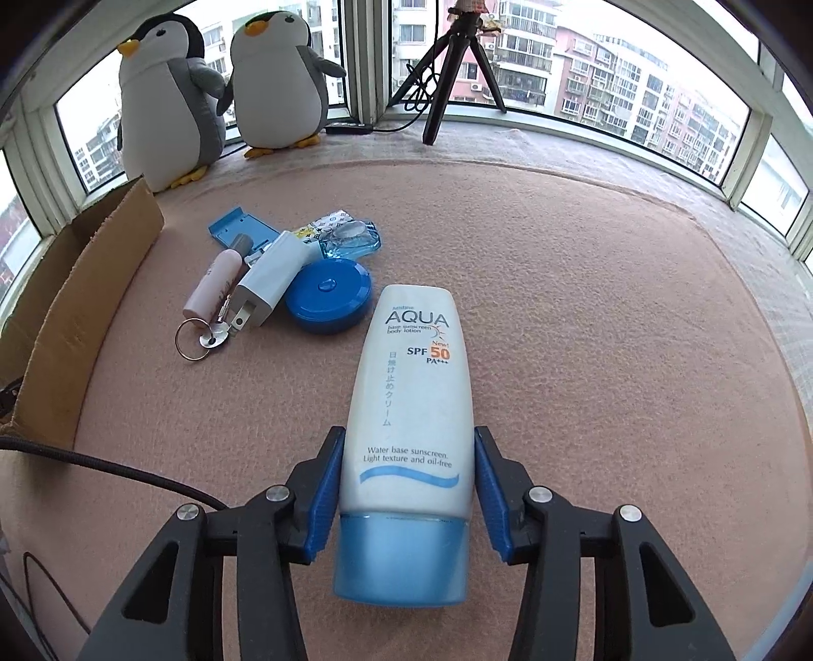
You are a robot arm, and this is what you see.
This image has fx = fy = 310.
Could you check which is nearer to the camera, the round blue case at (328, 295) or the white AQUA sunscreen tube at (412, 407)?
the white AQUA sunscreen tube

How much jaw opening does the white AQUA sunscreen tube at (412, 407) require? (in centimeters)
about 4.3 cm

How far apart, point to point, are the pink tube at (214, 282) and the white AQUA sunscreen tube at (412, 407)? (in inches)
about 5.9 in

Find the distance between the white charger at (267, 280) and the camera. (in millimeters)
about 145 mm

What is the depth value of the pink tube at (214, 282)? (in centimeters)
about 16.5 cm

